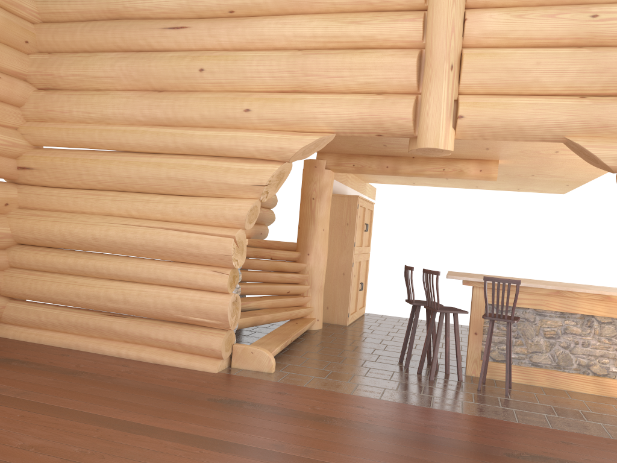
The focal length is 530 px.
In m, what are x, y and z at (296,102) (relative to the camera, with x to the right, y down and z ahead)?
(-0.13, -1.41, 5.82)

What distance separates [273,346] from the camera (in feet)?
21.8

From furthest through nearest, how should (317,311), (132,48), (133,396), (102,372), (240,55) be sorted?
1. (317,311)
2. (132,48)
3. (240,55)
4. (102,372)
5. (133,396)

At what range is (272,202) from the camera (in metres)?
10.6

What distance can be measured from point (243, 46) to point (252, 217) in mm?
1972

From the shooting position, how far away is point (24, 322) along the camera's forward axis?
22.2ft

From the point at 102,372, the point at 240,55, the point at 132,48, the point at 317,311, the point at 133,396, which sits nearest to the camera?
the point at 133,396

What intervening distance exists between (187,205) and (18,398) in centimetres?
262

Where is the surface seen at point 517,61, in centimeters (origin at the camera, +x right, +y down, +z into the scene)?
(203, -165, 519)

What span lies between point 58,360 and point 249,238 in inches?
173

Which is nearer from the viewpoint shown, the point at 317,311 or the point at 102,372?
the point at 102,372

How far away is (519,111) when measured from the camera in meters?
5.18

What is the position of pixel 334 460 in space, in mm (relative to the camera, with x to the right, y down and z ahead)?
(188, 1682, 3920)

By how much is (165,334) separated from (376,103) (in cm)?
352

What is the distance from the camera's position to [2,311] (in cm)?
682

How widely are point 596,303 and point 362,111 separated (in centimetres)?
371

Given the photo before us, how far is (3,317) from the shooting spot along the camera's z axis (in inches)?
269

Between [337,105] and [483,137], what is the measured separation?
154cm

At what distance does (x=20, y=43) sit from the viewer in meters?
6.69

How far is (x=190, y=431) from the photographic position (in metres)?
4.23

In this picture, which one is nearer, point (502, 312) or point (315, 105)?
point (315, 105)

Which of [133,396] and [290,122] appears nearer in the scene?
[133,396]

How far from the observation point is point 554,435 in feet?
16.0
